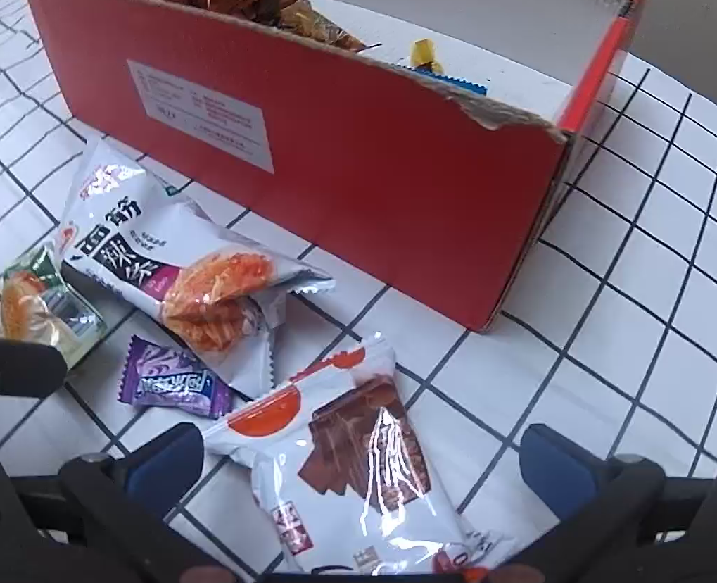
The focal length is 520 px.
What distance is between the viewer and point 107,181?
20.0cm

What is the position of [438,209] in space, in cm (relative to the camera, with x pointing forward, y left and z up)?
(16.4, -2.5, 2.6)

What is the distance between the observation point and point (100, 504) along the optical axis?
70 mm

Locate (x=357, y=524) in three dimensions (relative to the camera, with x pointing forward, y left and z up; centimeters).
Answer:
(14.2, 0.1, -6.7)

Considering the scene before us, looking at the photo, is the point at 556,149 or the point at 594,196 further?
the point at 594,196

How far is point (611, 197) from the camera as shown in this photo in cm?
25.6

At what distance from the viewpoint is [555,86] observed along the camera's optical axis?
305mm

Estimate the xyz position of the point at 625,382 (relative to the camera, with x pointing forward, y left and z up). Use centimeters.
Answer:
(19.8, -11.2, -3.8)

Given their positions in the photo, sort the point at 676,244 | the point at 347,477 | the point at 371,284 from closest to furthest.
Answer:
1. the point at 347,477
2. the point at 371,284
3. the point at 676,244

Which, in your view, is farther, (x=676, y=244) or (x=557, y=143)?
(x=676, y=244)

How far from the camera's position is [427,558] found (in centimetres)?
13.6

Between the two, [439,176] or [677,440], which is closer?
[439,176]

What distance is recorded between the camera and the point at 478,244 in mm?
165

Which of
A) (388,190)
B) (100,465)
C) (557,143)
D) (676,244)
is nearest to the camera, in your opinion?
(100,465)

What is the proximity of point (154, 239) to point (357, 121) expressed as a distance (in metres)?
0.092

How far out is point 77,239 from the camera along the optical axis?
0.612 ft

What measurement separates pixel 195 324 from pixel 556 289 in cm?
15.3

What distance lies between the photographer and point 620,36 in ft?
0.514

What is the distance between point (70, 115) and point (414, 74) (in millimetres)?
260

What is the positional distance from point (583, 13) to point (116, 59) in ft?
0.850

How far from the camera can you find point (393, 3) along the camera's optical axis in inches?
13.19

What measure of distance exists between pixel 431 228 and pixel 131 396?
0.125 meters

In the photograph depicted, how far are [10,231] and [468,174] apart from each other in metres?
0.235
